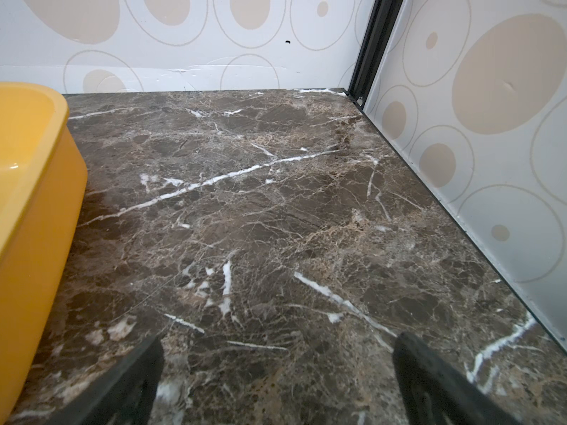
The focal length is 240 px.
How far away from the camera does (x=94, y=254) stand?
0.182m

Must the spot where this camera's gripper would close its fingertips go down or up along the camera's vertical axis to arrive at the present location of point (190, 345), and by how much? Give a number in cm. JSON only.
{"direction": "down", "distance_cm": 3.1}

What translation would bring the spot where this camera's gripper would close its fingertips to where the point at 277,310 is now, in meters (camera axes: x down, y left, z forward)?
(0.017, 0.002, 0.079)

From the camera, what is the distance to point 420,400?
0.081m

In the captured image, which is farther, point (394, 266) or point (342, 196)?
point (342, 196)

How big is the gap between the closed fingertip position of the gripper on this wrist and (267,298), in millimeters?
85

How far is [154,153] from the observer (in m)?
0.261

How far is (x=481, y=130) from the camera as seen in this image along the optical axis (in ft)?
0.911

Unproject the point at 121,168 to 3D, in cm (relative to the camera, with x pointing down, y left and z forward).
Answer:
(-4.2, 16.6, 24.1)

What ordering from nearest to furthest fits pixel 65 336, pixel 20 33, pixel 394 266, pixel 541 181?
1. pixel 65 336
2. pixel 394 266
3. pixel 541 181
4. pixel 20 33

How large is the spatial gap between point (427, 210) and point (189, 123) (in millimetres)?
298

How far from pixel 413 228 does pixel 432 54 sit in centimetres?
24.5

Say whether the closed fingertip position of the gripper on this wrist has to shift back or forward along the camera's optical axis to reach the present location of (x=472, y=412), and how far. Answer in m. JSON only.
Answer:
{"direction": "back", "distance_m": 0.035}

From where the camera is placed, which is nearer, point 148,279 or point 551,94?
point 148,279

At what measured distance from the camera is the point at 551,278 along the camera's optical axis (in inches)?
9.05

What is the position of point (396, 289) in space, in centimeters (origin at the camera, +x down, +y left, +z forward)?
(5.9, -9.1, 19.5)

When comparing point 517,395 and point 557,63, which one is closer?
point 517,395

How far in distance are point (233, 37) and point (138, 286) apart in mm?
357

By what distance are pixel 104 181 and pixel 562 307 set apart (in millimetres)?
444

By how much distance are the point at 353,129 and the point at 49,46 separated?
1.400ft

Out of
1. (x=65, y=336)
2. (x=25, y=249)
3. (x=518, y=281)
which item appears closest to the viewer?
(x=25, y=249)

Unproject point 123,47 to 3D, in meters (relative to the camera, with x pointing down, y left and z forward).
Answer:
(-0.222, 0.230, 0.337)

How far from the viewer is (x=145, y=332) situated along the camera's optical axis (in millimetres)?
155

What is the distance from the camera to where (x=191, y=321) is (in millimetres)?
162

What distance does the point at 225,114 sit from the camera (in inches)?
12.90

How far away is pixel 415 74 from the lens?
35.2 centimetres

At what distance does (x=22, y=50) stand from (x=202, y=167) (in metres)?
0.308
